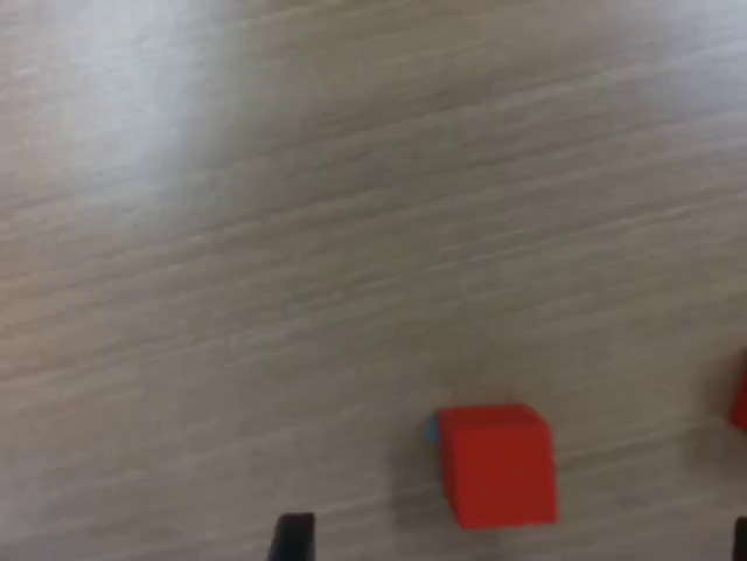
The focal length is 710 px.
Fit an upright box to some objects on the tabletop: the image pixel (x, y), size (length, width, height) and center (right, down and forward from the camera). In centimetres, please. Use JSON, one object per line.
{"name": "red cube", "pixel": [498, 466], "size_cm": [2.6, 2.5, 3.1], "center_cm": [3.2, 4.8, 19.4]}

